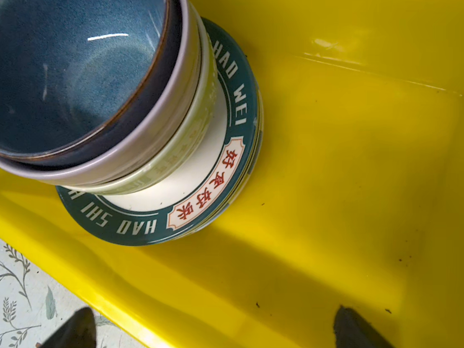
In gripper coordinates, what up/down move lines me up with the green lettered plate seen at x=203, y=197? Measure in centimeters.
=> down: 3 centimeters
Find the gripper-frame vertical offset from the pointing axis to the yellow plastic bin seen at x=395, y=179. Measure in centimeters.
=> down: 2 centimeters
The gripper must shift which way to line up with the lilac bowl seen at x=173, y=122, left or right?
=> left
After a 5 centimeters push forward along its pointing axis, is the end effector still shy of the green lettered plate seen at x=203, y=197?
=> yes
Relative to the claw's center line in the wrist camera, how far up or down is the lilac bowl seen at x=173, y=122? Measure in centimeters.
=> up: 3 centimeters
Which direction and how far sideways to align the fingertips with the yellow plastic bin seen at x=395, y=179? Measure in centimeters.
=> right: 14 centimeters
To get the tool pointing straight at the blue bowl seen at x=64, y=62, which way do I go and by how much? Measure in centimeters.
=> left: 12 centimeters, up: 5 centimeters
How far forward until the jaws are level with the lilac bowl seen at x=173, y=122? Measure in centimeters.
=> 9 centimeters
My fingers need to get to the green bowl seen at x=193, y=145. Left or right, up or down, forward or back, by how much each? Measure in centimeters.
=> left: 1 centimeter, up: 1 centimeter, forward: 11 centimeters
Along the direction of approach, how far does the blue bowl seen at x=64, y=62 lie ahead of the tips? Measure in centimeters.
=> 17 centimeters
